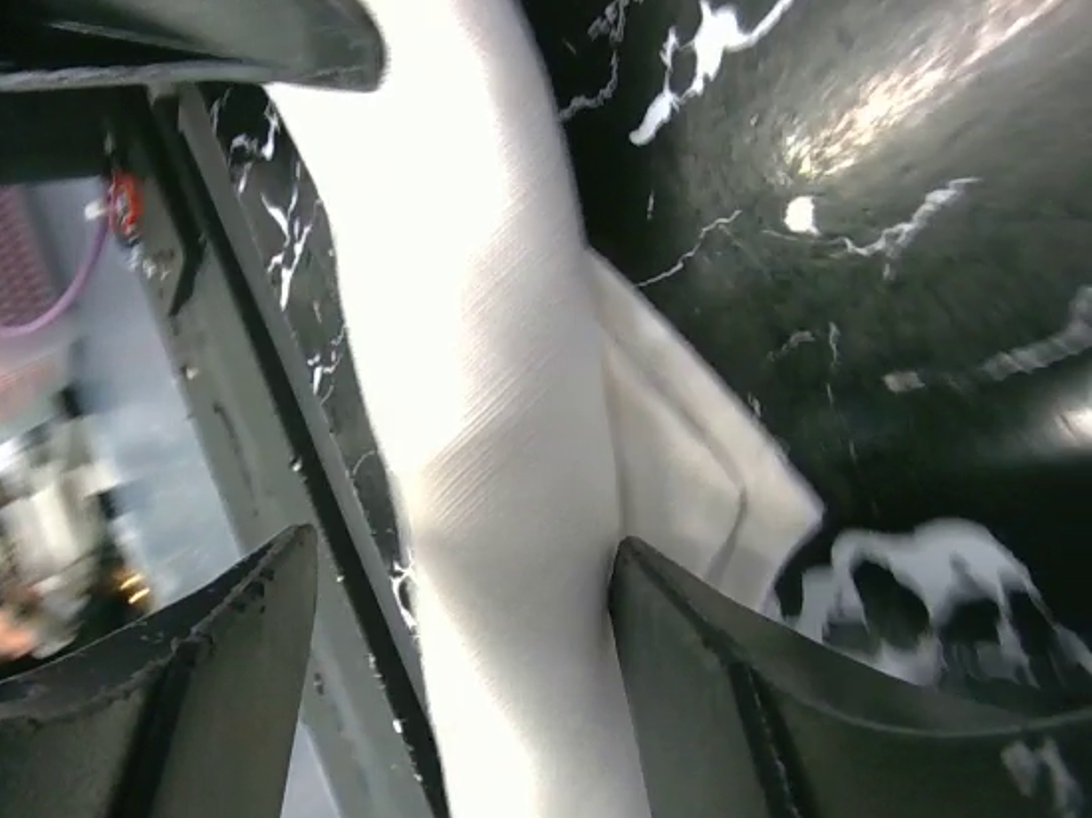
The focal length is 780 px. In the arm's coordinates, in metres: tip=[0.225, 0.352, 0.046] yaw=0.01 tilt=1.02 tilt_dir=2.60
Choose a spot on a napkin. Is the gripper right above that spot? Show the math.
Napkin: pixel (487, 457)
Spot straight below the gripper: (455, 548)
Offset right in the picture ≈ 0.005 m
Offset up in the picture ≈ 0.020 m
Picture right, in the arm's axes = (cos(yaw), sin(yaw)) = (cos(0.01), sin(0.01)) = (1.000, 0.010)
Picture up, in the arm's axes = (-sin(yaw), cos(yaw)) = (-0.010, 1.000)
Move = offset right · picture right + offset up · picture up = 0.005 · (1.000, 0.010) + 0.020 · (-0.010, 1.000) = (0.005, 0.020) m
Goal = tip + move = (0.225, 0.352) + (0.005, 0.020) = (0.230, 0.372) m
Distance to move = √(0.005² + 0.020²) = 0.021 m
Lined up (within 0.02 m)? 0.021 ≥ 0.02, so no
